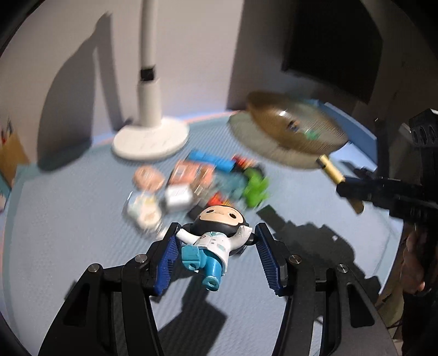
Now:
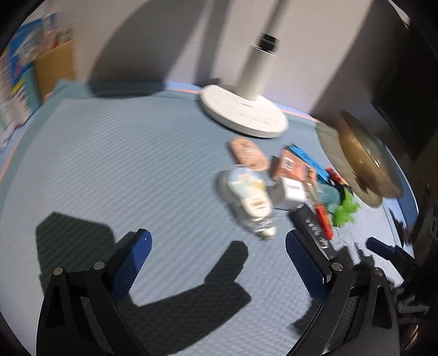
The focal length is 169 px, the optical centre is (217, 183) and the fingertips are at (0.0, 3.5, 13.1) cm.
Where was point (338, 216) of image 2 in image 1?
[249, 198]
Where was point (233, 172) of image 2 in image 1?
[130, 200]
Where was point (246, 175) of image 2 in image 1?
[140, 197]
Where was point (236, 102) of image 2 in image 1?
[140, 136]
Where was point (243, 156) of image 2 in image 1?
[142, 182]
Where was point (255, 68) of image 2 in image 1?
[144, 101]
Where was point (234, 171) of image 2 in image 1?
[131, 199]
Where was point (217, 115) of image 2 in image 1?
[124, 155]
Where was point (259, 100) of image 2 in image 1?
[161, 124]
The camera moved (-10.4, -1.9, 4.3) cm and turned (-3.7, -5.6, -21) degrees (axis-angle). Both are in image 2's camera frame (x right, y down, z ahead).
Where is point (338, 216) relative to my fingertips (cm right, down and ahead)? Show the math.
In image 1: (249, 198)
Lens distortion: too large to triangulate
Depth ≈ 17.8 cm
Right of the camera ≈ 15.9 cm
Down from the camera ≈ 4.4 cm
Offset = (right, down, depth) - fingertips = (15.9, 4.4, 17.8) - (0.0, 3.5, 13.1) = (15.9, 0.9, 4.7) cm
Between the fingers? no
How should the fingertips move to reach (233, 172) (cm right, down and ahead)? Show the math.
In image 1: (130, 200)
Lens distortion: too large to triangulate
Depth ≈ 16.1 cm
Right of the camera = (x - centre x) · depth / focal length = (233 - 217) · 16.1 / 169 = 1.5 cm
Down from the camera = (y - centre y) · depth / focal length = (172 - 183) · 16.1 / 169 = -1.0 cm
Offset = (right, down, depth) - fingertips = (1.5, -1.0, 16.1) - (0.0, 3.5, 13.1) = (1.5, -4.5, 3.0) cm
Between the fingers? no
